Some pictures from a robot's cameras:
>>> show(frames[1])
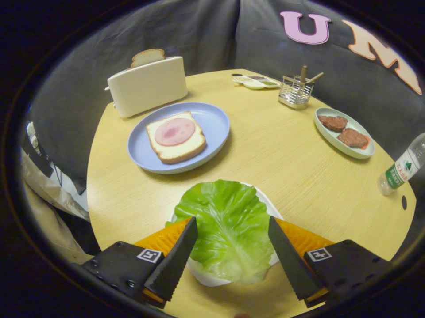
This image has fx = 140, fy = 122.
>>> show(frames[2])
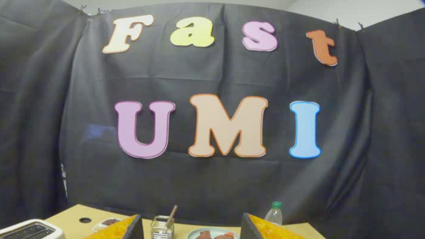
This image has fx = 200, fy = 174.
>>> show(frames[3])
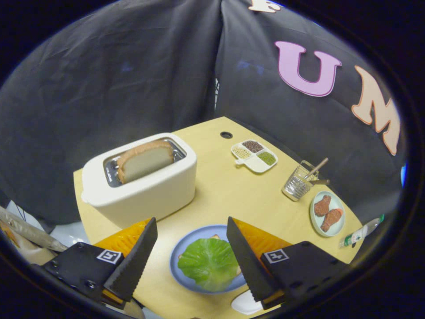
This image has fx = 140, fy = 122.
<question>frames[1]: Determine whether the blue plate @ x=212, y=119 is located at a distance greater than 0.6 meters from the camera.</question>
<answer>Nope.</answer>
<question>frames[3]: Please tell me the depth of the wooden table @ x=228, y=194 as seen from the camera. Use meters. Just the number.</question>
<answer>0.404</answer>
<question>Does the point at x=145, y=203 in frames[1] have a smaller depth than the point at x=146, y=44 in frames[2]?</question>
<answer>Yep.</answer>
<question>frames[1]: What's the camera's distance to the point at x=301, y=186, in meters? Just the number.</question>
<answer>0.210</answer>
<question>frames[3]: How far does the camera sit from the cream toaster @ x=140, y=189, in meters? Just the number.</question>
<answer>0.193</answer>
